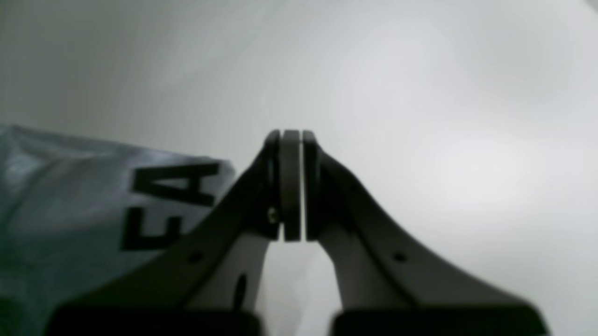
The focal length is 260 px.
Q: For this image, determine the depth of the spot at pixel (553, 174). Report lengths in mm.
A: ~194mm.
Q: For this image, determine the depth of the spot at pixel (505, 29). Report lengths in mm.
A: ~201mm.
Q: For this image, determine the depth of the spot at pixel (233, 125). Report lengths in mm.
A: ~185mm.
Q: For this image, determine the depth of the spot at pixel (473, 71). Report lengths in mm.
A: ~197mm.
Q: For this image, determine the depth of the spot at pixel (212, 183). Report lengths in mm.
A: ~182mm.
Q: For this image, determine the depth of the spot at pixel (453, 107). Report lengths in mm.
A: ~194mm.
